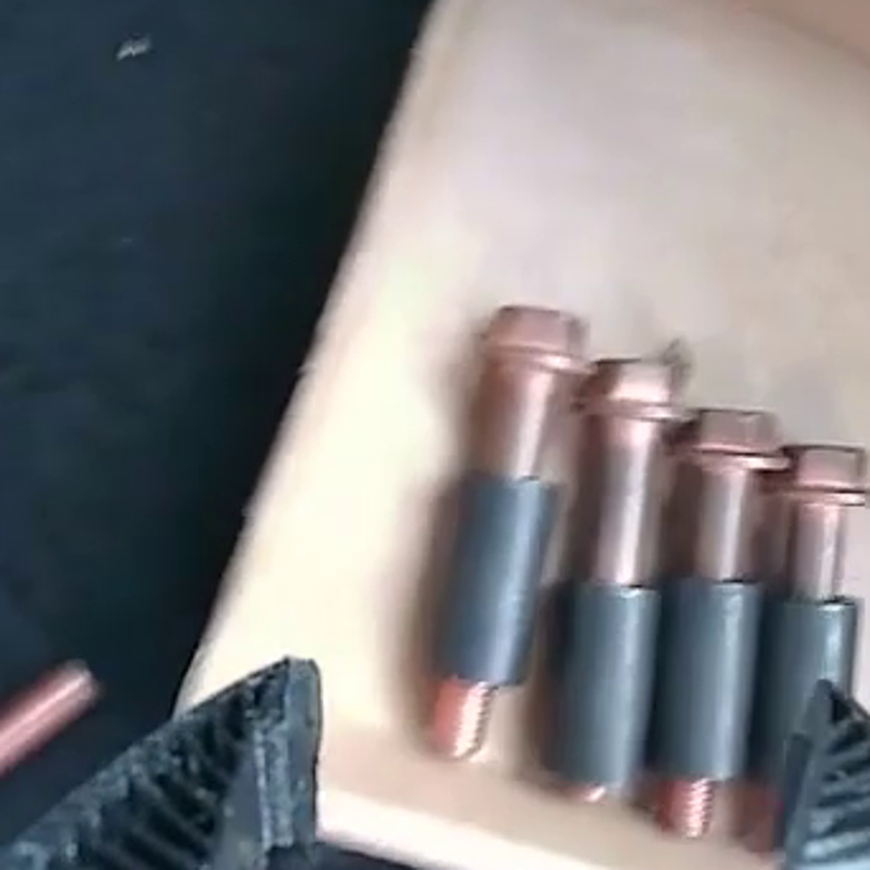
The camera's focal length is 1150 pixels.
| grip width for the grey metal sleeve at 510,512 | 0.7 inches |
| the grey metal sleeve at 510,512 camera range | 7.9 inches |
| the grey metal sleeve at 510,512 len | 1.4 inches |
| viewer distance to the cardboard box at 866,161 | 8.9 inches |
